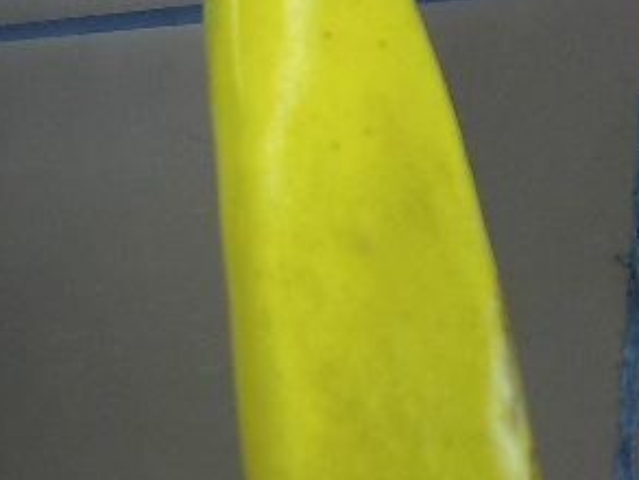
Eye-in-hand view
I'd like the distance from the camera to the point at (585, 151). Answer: approx. 37.5 centimeters
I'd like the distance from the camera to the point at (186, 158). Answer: approx. 48.0 centimeters
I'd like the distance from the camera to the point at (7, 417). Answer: approx. 51.3 centimeters
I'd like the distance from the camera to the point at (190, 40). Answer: approx. 49.0 centimeters
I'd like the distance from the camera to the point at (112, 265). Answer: approx. 49.4 centimeters
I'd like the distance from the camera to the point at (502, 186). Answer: approx. 39.1 centimeters
